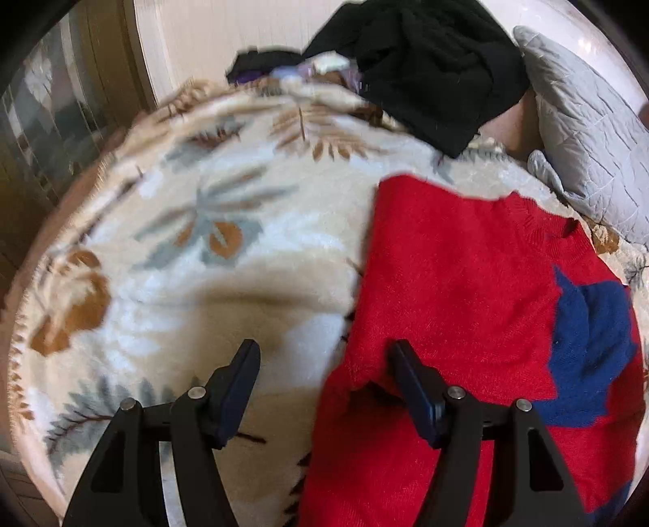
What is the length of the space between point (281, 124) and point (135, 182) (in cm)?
21.5

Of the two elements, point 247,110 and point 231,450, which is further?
point 247,110

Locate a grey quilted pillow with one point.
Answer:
(587, 134)

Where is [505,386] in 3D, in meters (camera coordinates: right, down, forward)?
(0.101, 0.060, 0.101)

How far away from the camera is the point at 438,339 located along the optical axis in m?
0.120

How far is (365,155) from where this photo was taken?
0.248m

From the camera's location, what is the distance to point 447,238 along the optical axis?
0.152 metres

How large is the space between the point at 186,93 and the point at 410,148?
0.422m

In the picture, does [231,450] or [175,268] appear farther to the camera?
[175,268]

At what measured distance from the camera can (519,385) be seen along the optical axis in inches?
3.97

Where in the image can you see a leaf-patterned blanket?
[202,243]

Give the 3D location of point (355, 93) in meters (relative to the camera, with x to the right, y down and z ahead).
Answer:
(0.051, -0.298, 0.314)

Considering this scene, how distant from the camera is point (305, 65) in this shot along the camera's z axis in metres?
0.382

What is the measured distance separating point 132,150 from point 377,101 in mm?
398

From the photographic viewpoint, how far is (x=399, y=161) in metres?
0.246

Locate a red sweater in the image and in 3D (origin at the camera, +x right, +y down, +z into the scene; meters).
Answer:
(454,283), at (0.079, 0.003, 0.137)

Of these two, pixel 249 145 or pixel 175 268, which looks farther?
pixel 249 145

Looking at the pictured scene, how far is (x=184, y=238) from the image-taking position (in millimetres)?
184

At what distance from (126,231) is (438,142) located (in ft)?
1.287

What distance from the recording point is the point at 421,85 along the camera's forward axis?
263 mm
